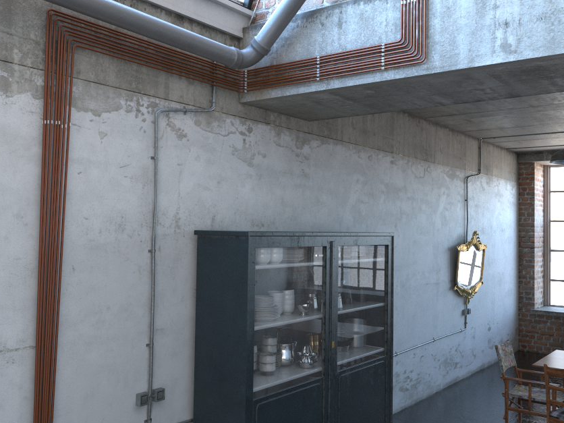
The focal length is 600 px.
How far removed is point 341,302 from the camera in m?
5.55

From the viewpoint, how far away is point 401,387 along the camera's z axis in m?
7.76

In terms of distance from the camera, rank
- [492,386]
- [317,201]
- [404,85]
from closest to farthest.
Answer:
1. [404,85]
2. [317,201]
3. [492,386]

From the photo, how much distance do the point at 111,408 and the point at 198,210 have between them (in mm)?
1628

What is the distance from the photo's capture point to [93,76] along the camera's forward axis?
410 cm

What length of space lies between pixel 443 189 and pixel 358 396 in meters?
4.12

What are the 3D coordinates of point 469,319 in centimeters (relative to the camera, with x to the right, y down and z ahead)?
(305, 175, 972)

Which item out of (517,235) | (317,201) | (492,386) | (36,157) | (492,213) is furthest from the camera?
(517,235)

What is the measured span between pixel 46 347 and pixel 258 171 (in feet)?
8.07

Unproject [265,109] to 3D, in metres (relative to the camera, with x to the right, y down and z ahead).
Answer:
(-0.15, -0.95, 5.57)

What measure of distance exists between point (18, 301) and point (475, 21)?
345 cm

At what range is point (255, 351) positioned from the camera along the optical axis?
15.0 ft

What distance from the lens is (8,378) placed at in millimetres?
3621

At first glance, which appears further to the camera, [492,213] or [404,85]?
[492,213]

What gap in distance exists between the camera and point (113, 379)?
4219mm

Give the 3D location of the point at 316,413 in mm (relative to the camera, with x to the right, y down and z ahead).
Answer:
(294, 1741, 5184)

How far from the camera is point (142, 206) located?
442 cm

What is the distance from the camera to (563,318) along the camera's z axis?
11316 millimetres

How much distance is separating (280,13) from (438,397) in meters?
5.93

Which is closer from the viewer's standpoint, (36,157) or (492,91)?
(36,157)

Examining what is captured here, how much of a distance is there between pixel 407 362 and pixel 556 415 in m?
2.20

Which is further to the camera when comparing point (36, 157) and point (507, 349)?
point (507, 349)

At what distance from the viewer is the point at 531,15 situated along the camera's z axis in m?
3.78
